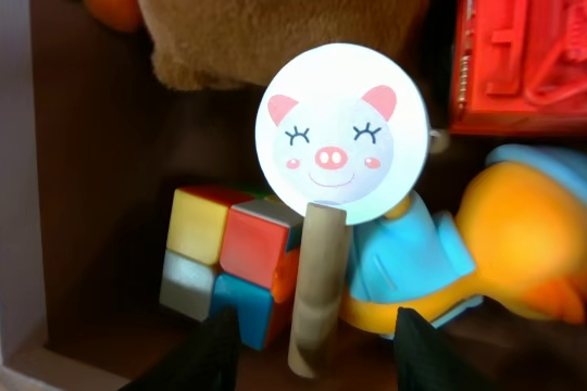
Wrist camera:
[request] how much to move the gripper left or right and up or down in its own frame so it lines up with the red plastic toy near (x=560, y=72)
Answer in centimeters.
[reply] It's 5.1 centimeters right and 6.4 centimeters up in the gripper's frame.
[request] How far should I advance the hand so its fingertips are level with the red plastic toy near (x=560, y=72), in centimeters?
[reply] Something like 0.6 centimeters.
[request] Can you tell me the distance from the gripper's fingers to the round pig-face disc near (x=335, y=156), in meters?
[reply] 0.045 meters.
